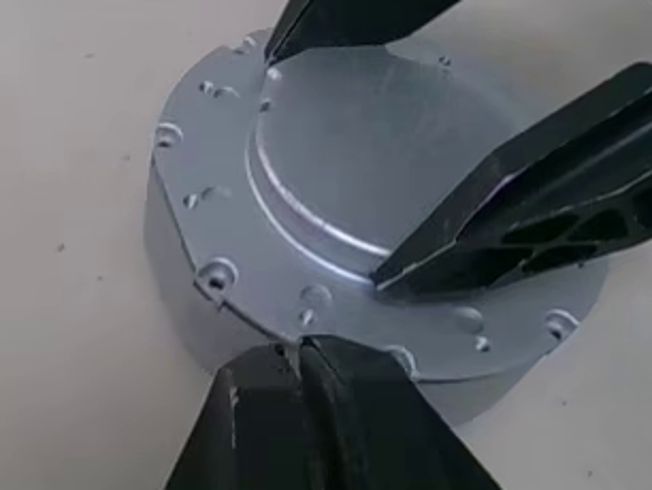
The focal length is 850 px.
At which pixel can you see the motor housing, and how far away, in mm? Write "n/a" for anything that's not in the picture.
x=373, y=235, 148 mm
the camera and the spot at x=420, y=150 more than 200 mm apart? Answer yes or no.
No
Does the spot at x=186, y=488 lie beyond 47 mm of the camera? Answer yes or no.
Yes
